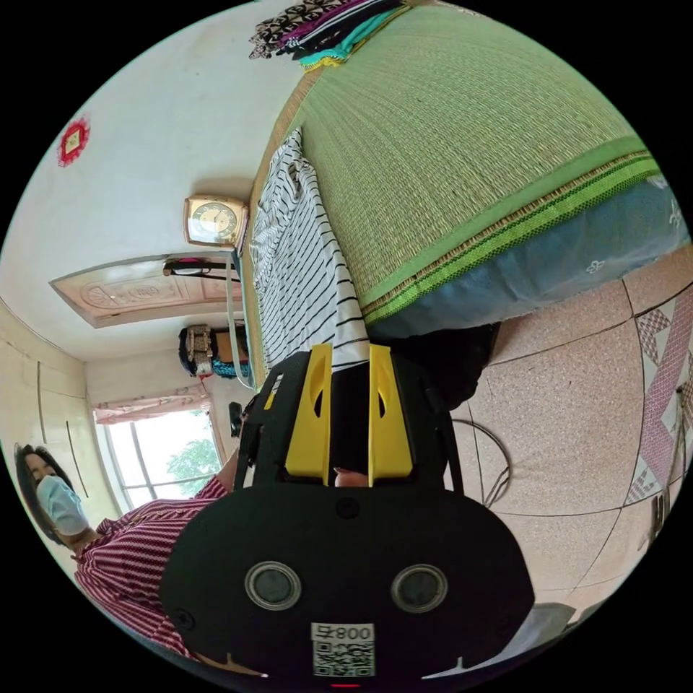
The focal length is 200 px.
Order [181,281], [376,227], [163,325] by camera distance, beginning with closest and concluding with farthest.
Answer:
[376,227]
[181,281]
[163,325]

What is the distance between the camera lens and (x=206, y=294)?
1.556 meters

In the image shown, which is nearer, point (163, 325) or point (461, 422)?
point (461, 422)

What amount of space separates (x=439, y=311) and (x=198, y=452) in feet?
10.672

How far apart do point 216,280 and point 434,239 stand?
176.9 cm

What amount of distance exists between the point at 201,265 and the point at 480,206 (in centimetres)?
149.1

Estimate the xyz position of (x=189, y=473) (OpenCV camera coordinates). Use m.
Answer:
(-2.170, 1.688, 2.030)

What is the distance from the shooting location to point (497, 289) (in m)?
0.129

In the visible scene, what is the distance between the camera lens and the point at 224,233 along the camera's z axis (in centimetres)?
90.7

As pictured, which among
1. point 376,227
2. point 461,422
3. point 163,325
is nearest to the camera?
point 376,227

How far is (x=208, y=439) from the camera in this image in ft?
7.548

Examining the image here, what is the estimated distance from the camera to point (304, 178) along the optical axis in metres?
0.283

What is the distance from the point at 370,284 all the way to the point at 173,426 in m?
3.206

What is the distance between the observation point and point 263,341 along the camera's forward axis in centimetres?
63.9

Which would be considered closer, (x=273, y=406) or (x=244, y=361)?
(x=273, y=406)

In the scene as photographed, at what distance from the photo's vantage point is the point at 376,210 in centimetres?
17.6

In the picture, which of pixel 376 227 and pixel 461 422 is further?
pixel 461 422

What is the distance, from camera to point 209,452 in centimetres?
226.6

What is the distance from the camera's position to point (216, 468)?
2.266 m

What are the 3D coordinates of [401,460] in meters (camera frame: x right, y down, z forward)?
(0.020, 0.037, 0.062)

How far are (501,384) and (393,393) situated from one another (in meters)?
0.608

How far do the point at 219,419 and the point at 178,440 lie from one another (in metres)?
0.749

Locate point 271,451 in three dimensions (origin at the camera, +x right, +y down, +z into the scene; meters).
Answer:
(-0.025, 0.035, 0.063)
